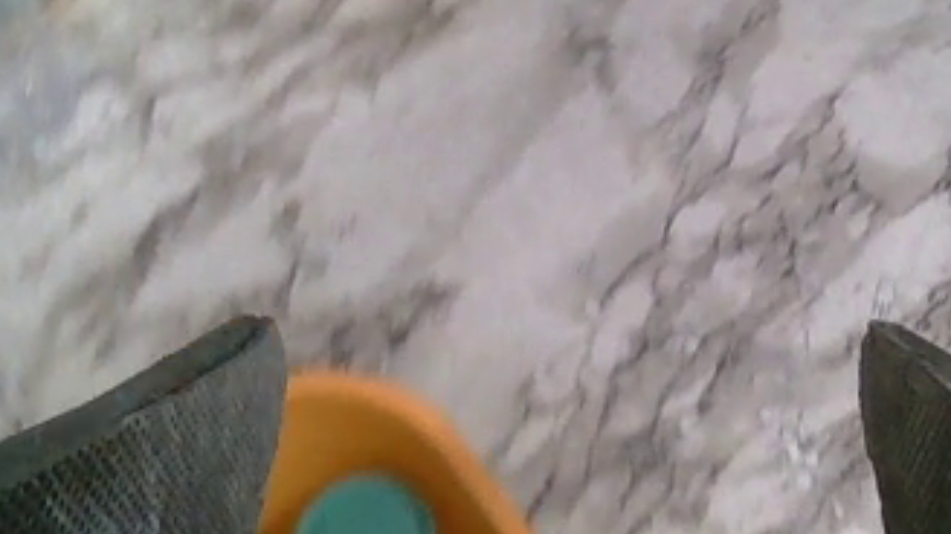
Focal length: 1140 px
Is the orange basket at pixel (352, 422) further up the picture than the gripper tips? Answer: no
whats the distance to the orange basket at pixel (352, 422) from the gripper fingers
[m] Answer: 0.143 meters
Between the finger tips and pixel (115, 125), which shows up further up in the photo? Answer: pixel (115, 125)
